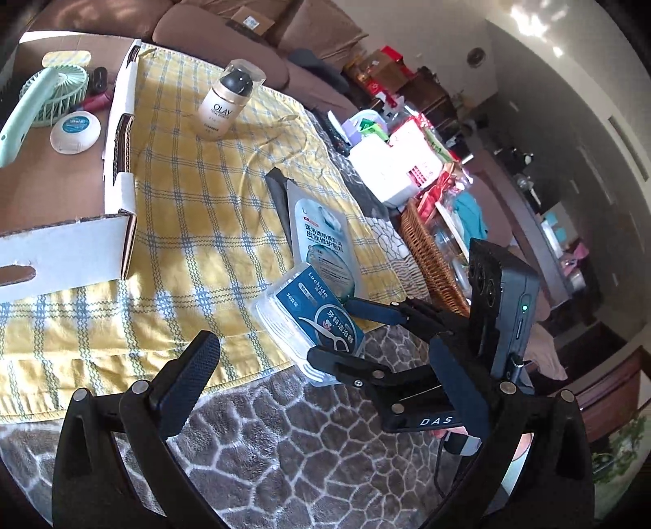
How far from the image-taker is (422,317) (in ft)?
0.678

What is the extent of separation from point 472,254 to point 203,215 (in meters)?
0.220

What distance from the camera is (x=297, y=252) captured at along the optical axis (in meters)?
0.250

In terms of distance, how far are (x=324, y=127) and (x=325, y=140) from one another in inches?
2.87

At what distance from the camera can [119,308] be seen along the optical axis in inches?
4.15

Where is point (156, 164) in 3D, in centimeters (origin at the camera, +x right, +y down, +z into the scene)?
(-14.8, -8.7, 17.5)

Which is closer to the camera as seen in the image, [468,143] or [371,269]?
[371,269]

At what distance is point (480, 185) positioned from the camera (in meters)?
1.520

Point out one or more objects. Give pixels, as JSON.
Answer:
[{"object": "round floss case", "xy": [75, 132]}, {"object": "fan", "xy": [45, 98]}]

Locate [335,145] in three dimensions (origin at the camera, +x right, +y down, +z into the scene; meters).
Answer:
(0.028, -0.282, 0.562)

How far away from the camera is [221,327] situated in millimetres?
154

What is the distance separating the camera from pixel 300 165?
1.235 ft

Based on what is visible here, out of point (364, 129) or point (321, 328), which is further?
point (364, 129)

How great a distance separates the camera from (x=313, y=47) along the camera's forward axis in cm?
111.5

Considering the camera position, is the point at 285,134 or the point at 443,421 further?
the point at 285,134

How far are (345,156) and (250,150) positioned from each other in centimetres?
34.5

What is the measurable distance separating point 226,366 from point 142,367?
5.6 centimetres

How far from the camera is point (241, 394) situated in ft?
0.464
